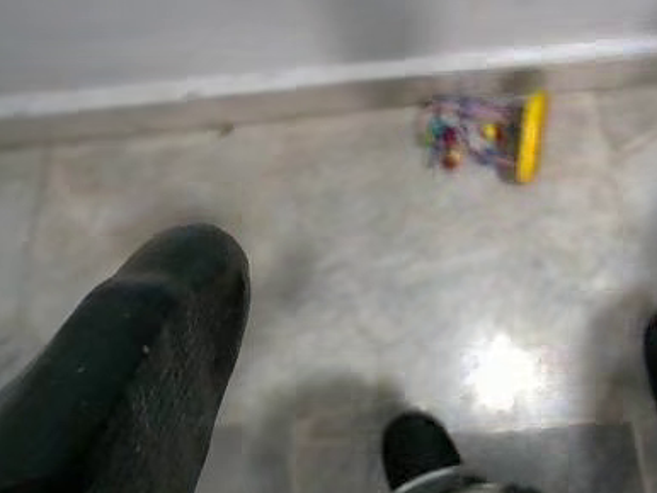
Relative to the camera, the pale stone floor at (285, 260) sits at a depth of 685 millimetres.
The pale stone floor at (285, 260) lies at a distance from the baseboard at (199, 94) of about 177 millimetres.
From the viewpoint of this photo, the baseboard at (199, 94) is 625 millimetres away.
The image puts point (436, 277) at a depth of 669 millimetres.
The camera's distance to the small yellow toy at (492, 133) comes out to 663 millimetres.
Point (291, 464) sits 666 millimetres from the camera.
